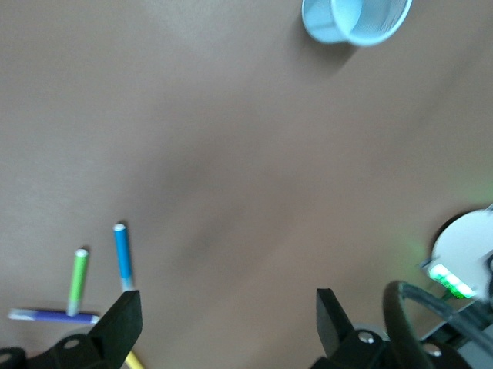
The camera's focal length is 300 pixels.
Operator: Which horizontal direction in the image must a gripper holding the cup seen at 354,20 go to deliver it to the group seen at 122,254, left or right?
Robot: left
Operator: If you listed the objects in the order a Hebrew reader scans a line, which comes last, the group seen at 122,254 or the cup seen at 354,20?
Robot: the group
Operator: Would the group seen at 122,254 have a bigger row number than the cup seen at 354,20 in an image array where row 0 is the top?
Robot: yes
